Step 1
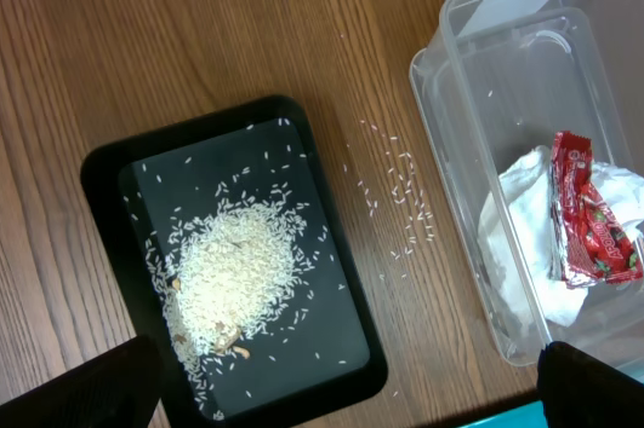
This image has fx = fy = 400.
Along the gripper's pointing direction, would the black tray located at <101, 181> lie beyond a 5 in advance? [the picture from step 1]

Yes

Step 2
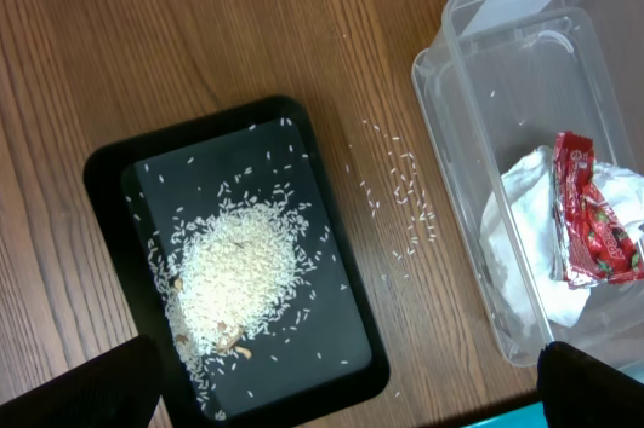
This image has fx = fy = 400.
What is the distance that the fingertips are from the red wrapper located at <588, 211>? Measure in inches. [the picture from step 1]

12.3 in

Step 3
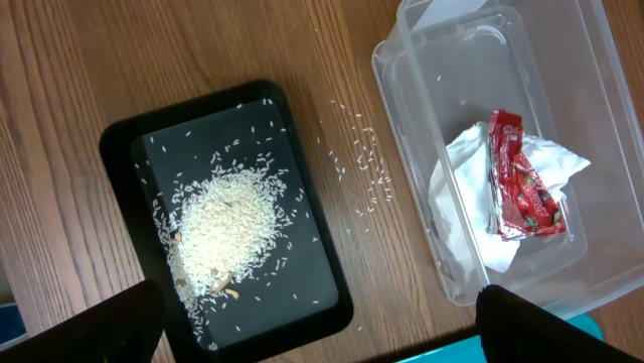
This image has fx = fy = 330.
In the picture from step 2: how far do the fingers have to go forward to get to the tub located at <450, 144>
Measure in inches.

11.7 in

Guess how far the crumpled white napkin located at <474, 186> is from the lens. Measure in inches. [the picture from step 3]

13.7 in

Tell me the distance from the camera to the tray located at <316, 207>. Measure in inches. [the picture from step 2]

14.4 in

